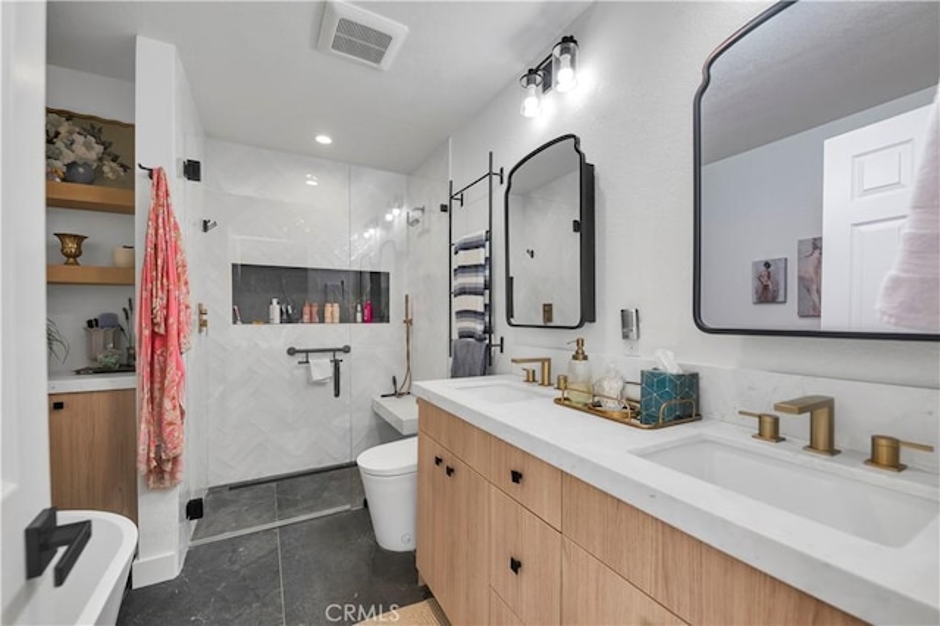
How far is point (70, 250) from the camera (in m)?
1.97
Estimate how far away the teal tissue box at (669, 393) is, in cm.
112.3
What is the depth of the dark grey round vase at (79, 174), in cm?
196.0
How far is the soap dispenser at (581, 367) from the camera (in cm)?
148.8
